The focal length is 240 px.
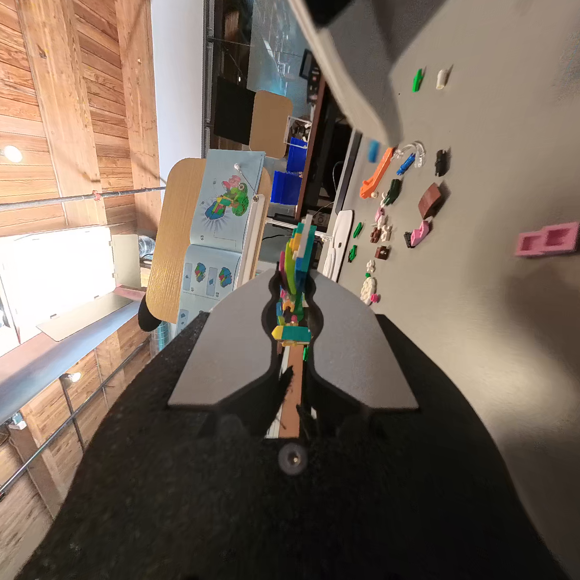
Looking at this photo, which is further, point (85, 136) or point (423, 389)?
point (85, 136)

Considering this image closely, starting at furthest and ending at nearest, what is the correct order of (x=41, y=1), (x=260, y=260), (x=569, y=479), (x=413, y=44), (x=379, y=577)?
(x=260, y=260) → (x=41, y=1) → (x=413, y=44) → (x=569, y=479) → (x=379, y=577)

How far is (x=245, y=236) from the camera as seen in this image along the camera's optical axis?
449mm

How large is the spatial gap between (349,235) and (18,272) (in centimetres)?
68.3

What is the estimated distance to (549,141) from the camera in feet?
0.279

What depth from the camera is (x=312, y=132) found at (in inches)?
59.04

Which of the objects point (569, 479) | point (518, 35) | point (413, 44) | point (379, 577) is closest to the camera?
point (379, 577)

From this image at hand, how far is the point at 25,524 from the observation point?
9.953ft

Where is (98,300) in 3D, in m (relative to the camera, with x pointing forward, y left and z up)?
(0.711, 0.560, -0.030)

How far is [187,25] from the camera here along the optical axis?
9.801ft

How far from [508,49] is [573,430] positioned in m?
0.161

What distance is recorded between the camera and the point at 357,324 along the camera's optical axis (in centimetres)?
9.0

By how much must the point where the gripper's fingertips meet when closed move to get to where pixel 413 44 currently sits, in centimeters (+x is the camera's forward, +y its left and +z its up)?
(11.1, -12.9, 24.7)

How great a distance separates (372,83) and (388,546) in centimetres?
11.9

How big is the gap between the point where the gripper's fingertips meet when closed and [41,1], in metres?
3.662

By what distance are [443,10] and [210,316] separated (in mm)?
301

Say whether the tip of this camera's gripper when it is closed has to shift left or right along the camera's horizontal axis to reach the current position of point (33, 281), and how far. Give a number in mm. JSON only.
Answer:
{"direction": "left", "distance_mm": 577}

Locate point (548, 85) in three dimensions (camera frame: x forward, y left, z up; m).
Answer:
(0.090, -0.095, 0.075)

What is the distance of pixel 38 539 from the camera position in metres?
3.276

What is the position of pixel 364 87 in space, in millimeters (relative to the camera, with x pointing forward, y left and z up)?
(82, -25, 68)

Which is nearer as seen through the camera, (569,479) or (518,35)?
(569,479)

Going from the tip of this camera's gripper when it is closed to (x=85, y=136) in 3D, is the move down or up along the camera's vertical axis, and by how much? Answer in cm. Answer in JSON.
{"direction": "up", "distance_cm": 153.8}

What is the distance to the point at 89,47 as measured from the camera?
8.808 ft

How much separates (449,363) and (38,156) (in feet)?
12.064

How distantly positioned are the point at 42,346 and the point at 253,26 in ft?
13.717

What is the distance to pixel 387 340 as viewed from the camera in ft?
0.274

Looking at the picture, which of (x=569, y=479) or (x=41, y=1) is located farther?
(x=41, y=1)
